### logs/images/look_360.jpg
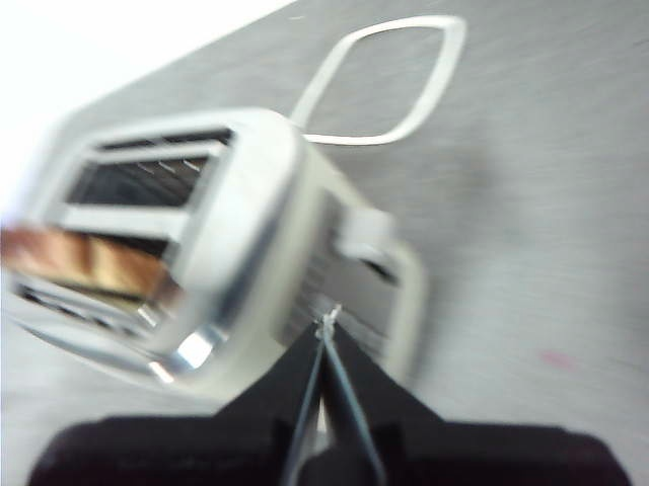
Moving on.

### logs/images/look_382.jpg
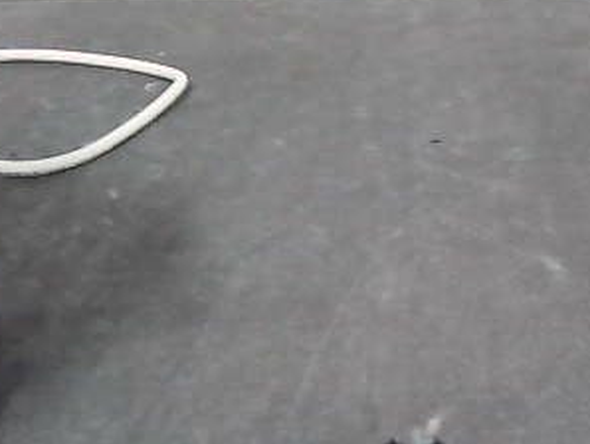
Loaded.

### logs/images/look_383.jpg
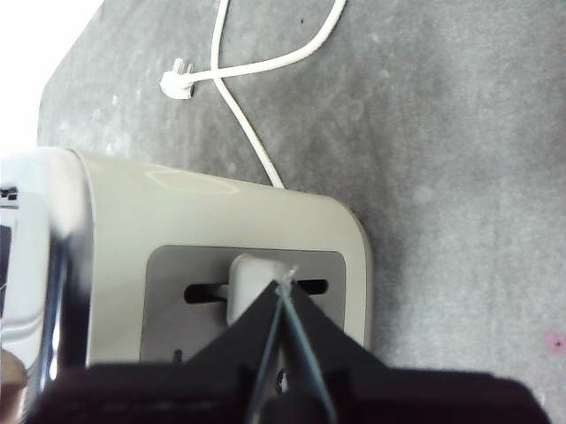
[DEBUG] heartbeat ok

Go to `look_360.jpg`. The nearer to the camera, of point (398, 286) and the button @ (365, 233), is the button @ (365, 233).
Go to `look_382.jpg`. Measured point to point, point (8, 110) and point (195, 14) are 187 mm apart.
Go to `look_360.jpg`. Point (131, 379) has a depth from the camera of 223 mm.
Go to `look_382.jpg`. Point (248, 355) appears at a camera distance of 335 mm.
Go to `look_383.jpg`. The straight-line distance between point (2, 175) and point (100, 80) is 522 mm.
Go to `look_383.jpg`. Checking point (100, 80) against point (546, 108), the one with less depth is point (546, 108).
